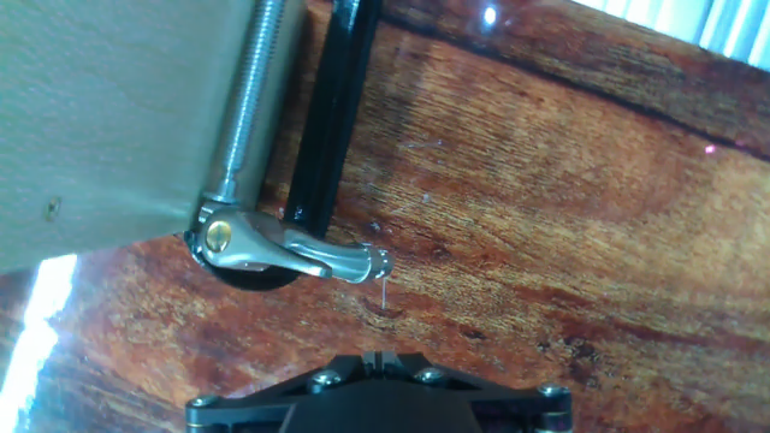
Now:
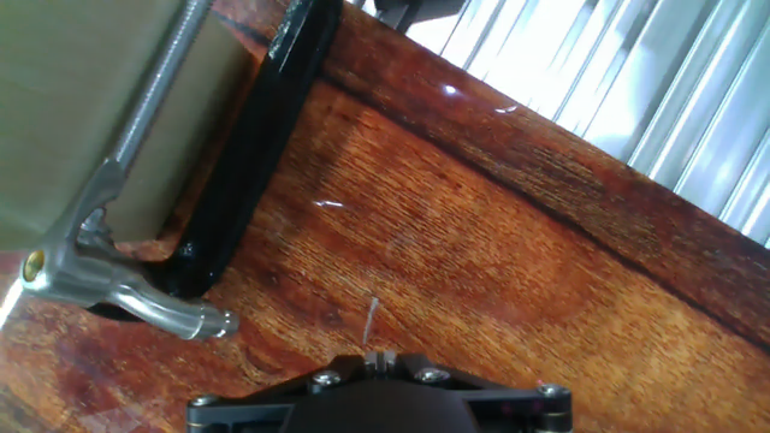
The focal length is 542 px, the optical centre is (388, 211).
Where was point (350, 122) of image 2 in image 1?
[420, 59]
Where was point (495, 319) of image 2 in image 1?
[600, 221]
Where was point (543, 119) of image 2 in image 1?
[612, 18]
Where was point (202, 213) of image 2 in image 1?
[304, 175]
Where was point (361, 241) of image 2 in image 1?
[454, 174]
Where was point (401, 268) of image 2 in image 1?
[498, 192]
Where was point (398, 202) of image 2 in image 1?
[484, 129]
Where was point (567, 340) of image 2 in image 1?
[672, 226]
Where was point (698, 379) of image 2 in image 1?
out of view
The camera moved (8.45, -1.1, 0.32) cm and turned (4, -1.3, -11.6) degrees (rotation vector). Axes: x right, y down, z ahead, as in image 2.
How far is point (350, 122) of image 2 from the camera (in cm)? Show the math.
Match in image 1: (420, 59)
Lens distortion: small
With the camera's turn undone = (420, 59) rotated by (-4, 1.3, 11.6) degrees = (457, 109)
Shift in x = 457 - 350 = 107 px
Pixels from centre = 457 - 388 = 69 px
Depth = (focal length · move right - pixels from centre · move ahead) / shift = (542 · 8.45 - 69 · 0.32) / 107 = (4579.9 - 22.08) / 107 = 4557.82 / 107 = 42.6 cm
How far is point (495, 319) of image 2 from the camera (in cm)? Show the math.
Match in image 1: (600, 221)
Lens distortion: small
With the camera's turn undone = (600, 221) rotated by (-4, 1.3, 11.6) degrees = (605, 303)
Shift in x = 605 - 495 = 110 px
Pixels from centre = 605 - 388 = 217 px
Depth = (focal length · move right - pixels from centre · move ahead) / shift = (542 · 8.45 - 217 · 0.32) / 110 = (4579.9 - 69.44) / 110 = 4510.46 / 110 = 41.0 cm
